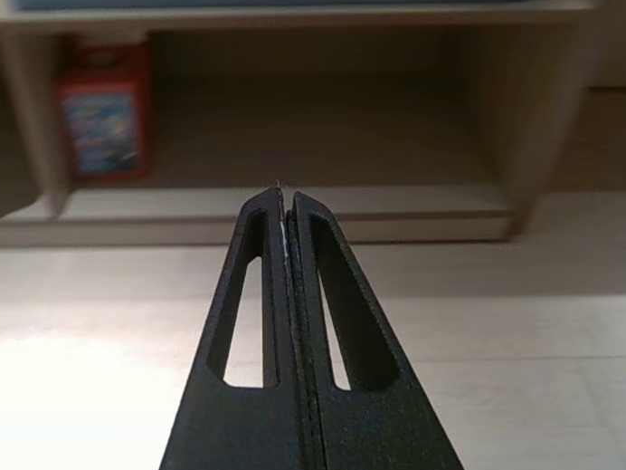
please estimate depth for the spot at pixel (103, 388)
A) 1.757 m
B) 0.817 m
B
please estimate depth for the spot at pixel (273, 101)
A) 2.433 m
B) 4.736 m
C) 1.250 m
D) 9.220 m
C
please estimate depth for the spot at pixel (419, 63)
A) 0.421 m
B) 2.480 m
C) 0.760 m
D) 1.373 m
D
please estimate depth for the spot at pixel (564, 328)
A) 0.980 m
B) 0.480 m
A
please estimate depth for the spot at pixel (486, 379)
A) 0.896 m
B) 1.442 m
A
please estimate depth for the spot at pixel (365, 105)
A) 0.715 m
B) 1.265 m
B
